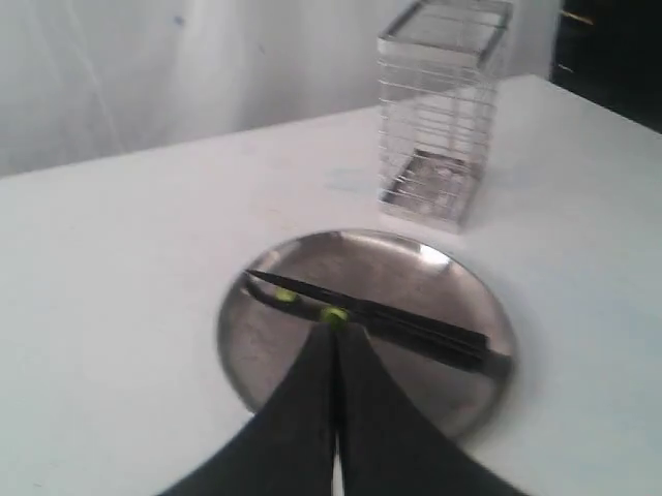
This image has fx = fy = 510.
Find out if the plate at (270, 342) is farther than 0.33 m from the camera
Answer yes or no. yes
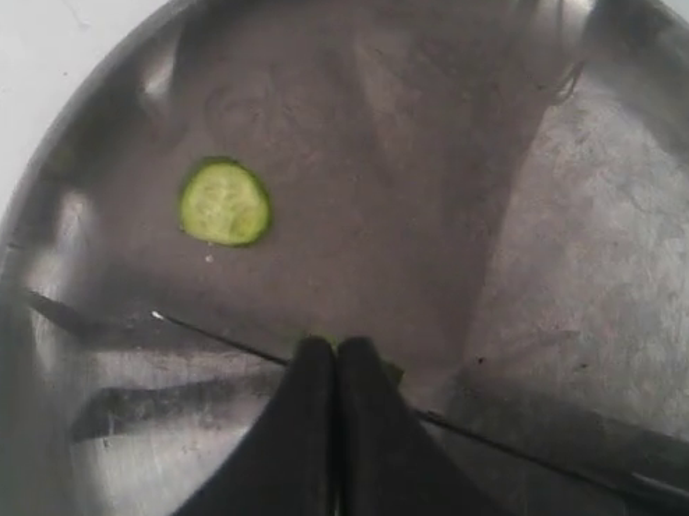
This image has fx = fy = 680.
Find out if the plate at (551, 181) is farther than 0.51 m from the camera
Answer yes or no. no
